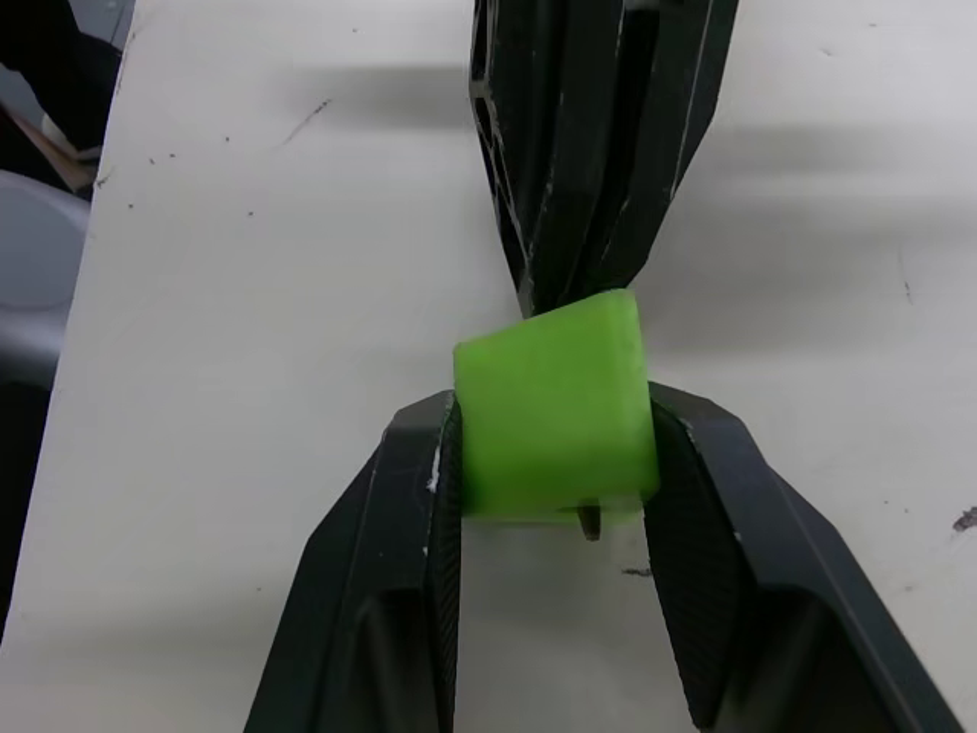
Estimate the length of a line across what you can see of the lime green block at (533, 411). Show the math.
Actual size: about 2.6 cm
Opposite edges: (463, 420), (648, 399)
Size in pixels = sqrt((648 - 463)^2 + (420 - 399)^2) = 186 px
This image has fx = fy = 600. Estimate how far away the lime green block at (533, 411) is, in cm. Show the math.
Distance = focal length * actual size / size in pixels = 600 * 2.6 / 186 = 8.4 cm
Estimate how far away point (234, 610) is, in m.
0.091
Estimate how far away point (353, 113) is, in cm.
13.0
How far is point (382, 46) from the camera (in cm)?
13.8
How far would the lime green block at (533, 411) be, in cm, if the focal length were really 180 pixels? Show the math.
Distance = focal length * actual size / size in pixels = 180 * 2.6 / 186 = 2.5 cm
